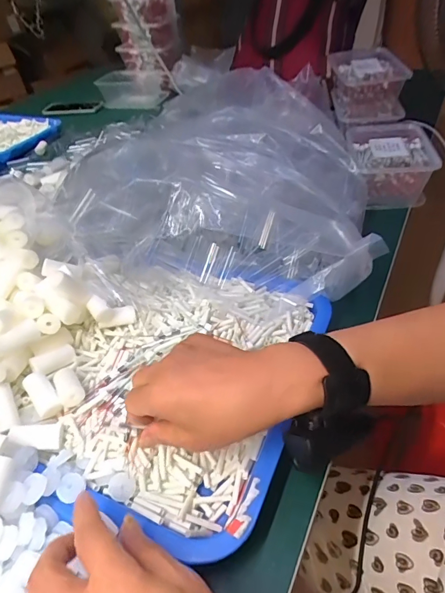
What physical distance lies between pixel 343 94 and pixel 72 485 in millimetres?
733

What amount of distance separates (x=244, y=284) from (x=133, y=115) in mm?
728

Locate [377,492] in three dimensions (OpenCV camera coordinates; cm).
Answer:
(18.7, 23.8, 48.8)

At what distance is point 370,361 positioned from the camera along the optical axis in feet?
0.966

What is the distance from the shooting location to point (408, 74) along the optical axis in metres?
0.693

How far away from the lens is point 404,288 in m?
1.351

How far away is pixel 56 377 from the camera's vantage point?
0.382 metres

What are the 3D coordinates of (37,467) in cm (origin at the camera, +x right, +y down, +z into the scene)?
(-15.4, 14.2, 33.5)

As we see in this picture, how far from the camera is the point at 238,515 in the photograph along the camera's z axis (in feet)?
0.945

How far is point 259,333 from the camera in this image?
41.0 centimetres

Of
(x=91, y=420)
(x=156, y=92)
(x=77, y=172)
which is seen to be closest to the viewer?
(x=91, y=420)

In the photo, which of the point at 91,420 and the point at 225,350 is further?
the point at 91,420

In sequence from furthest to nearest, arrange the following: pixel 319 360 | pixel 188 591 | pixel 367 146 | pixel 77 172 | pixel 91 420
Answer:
pixel 367 146 → pixel 77 172 → pixel 91 420 → pixel 319 360 → pixel 188 591

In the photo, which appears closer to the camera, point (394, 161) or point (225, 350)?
point (225, 350)

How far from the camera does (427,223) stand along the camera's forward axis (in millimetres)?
1142

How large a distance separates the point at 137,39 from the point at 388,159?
0.765m

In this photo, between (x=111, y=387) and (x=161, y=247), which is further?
(x=161, y=247)

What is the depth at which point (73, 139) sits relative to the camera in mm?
876

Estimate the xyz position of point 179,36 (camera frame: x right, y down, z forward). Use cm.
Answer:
(-10.0, -60.3, 93.6)

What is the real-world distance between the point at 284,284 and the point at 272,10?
779mm

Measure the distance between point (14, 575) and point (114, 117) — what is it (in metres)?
1.001

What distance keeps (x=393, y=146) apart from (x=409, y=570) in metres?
0.556

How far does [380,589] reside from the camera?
1.426 ft
